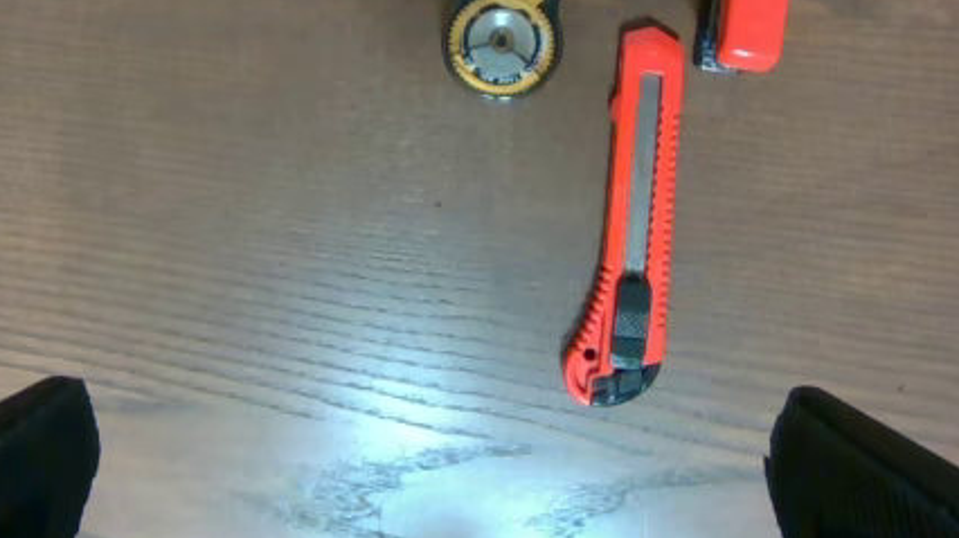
tool tip to the red box cutter @ (615, 350) along axis	6.0 inches
end effector lateral offset to the red box cutter @ (615, 350)	right 2.9 inches
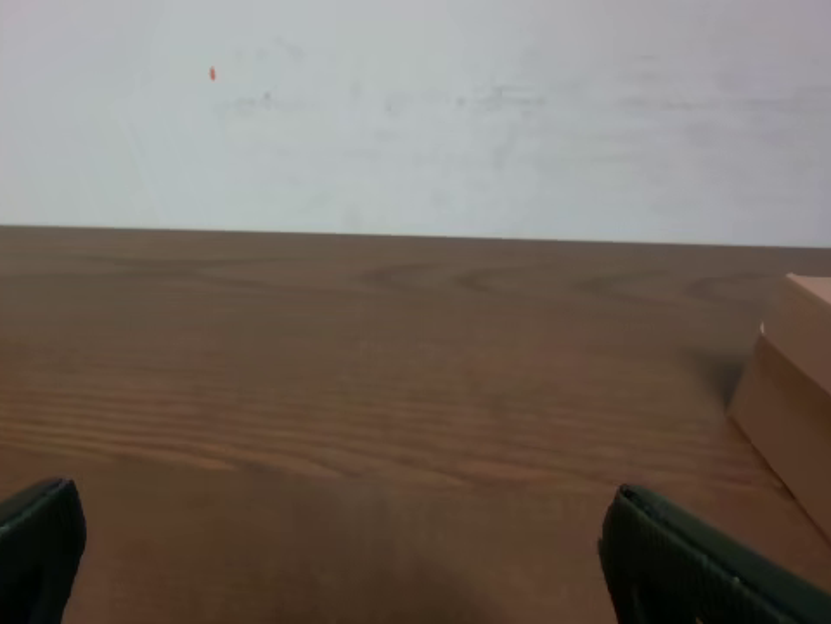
tool tip to the box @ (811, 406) along axis	6.7 inches
end effector lateral offset to the box	right 9.7 inches
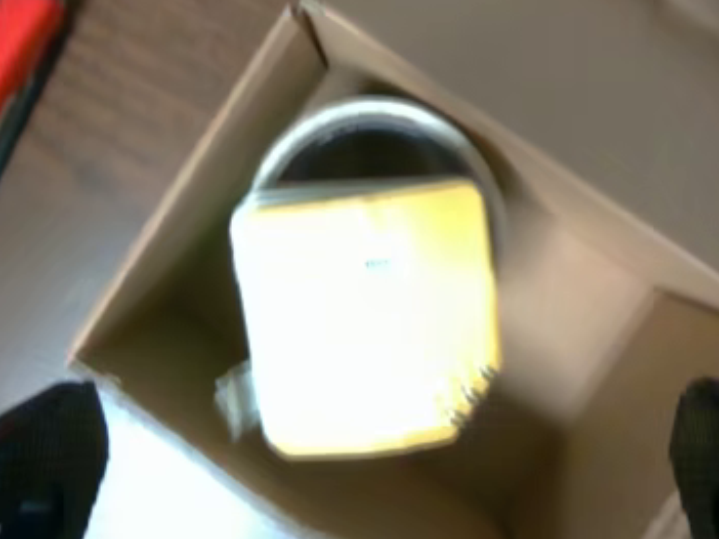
tool tip to the box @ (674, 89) along axis	7.0 inches
end effector lateral offset to the box	right 4.4 inches
